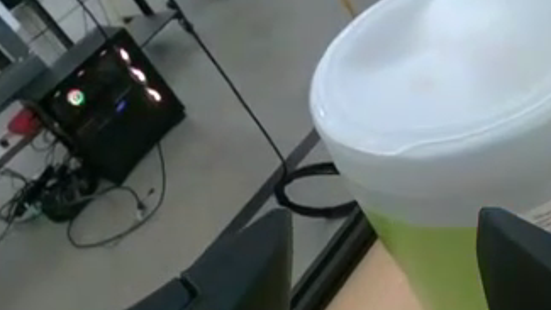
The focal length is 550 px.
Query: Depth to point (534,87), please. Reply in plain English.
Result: In this image, the depth of point (534,87) is roughly 14.2 cm.
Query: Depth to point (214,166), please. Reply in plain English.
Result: In this image, the depth of point (214,166) is roughly 211.5 cm.
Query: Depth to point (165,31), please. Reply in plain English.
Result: In this image, the depth of point (165,31) is roughly 335.3 cm.
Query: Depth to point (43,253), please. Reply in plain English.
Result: In this image, the depth of point (43,253) is roughly 226.0 cm.
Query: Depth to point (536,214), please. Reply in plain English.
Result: In this image, the depth of point (536,214) is roughly 15.2 cm.
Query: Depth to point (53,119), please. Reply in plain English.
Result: In this image, the depth of point (53,119) is roughly 218.8 cm.
